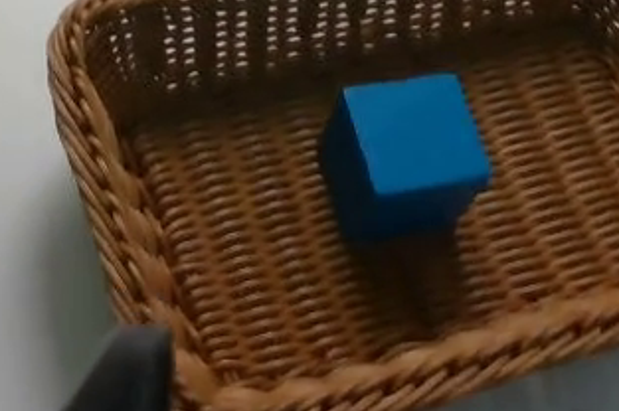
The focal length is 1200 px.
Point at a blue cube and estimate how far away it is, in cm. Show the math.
Location: (406, 164)
Opposite edges: (321, 169), (483, 146)
Span in pixels = sqrt((483 - 321)^2 + (169 - 146)^2) = 164 px
Physical span: about 7.0 cm
Distance = focal length * physical span / span in pixels = 1200 * 7.0 / 164 = 51.2 cm
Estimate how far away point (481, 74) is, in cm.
56.4
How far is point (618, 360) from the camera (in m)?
0.51
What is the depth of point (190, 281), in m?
0.49
